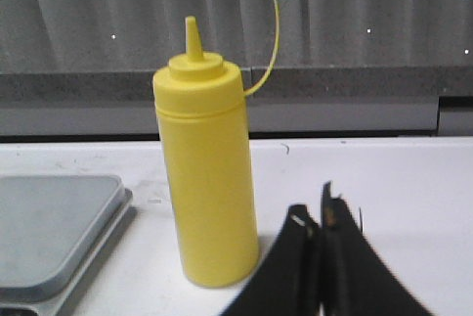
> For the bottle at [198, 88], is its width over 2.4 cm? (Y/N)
Y.
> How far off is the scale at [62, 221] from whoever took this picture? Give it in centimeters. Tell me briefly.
The depth of the scale at [62, 221] is 39.9 cm.
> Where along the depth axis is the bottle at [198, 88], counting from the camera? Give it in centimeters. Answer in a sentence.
The distance from the camera to the bottle at [198, 88] is 31.6 cm.
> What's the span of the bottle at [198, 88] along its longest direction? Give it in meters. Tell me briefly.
End to end, the bottle at [198, 88] spans about 0.204 m.
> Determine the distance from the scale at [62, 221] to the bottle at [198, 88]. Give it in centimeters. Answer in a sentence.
The direct distance between the scale at [62, 221] and the bottle at [198, 88] works out to 18.8 cm.
